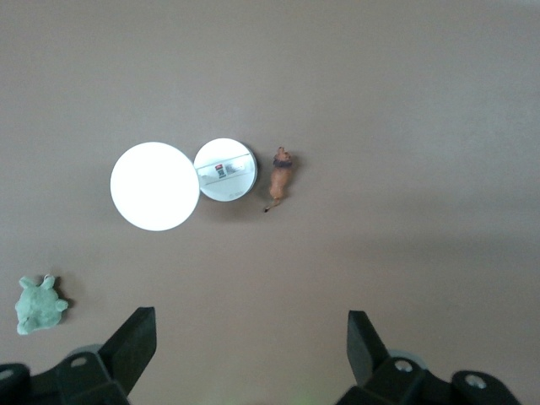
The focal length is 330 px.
Depth to point (409, 146), please. -> approx. 0.611 m
Which is the more faraway one, point (165, 162) or point (22, 337)? -> point (22, 337)
Distance of point (479, 238) from the lens? -> approx. 0.623 m
What's the camera depth reading for point (341, 195)? -> approx. 0.635 m
In the actual world, point (165, 162) is how far from point (409, 146)? -> approx. 0.441 m
depth from camera for point (121, 240) -> approx. 0.687 m
Compute the depth of point (485, 74) in camera coordinates. -> approx. 0.583 m
